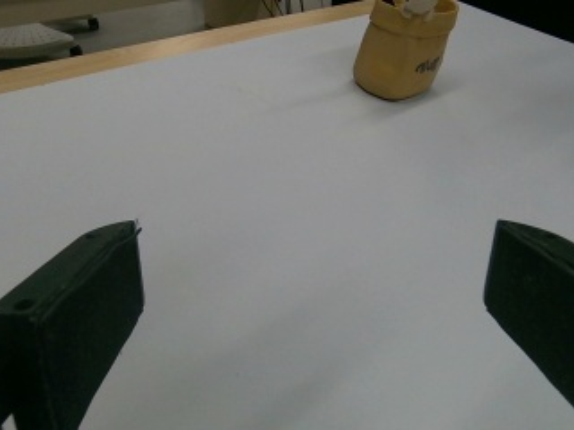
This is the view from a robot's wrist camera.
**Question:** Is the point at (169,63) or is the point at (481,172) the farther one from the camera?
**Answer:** the point at (169,63)

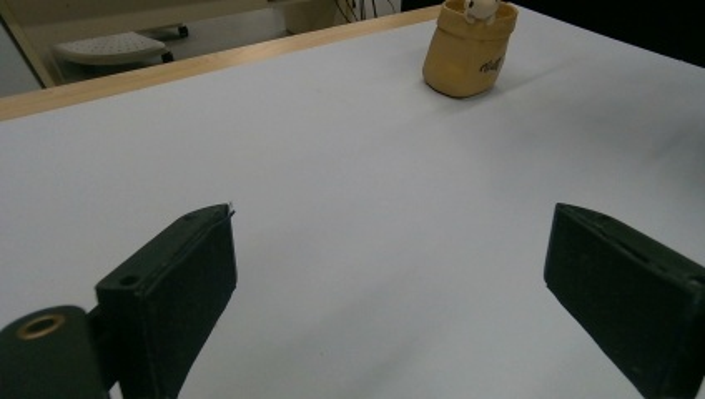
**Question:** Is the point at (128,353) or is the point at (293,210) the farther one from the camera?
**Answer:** the point at (293,210)

